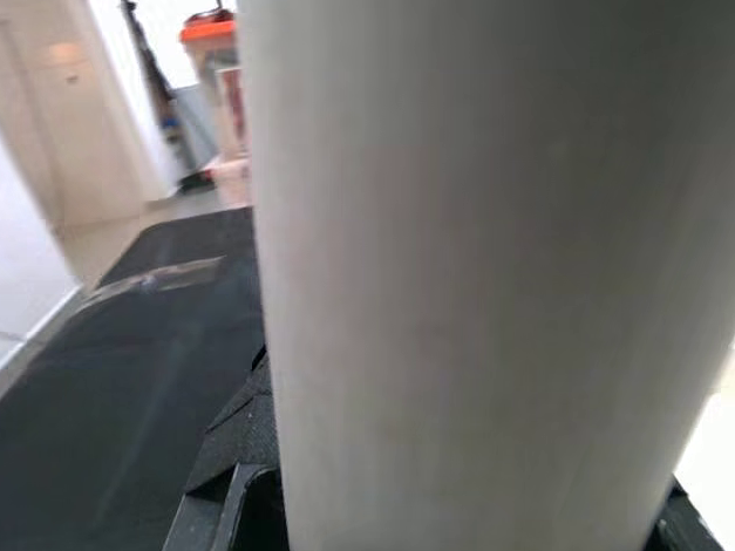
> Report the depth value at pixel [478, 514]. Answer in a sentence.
As far as I can tell, pixel [478, 514] is 5.6 cm from the camera.
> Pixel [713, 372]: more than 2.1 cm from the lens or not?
yes
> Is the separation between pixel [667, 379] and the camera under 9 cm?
yes
